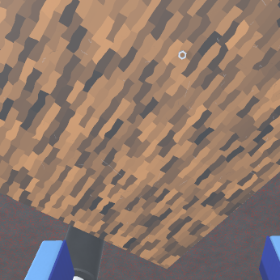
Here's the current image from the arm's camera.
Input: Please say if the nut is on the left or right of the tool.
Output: right
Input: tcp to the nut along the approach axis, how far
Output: 11.5 in
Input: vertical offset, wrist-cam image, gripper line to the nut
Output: 0.9 in up
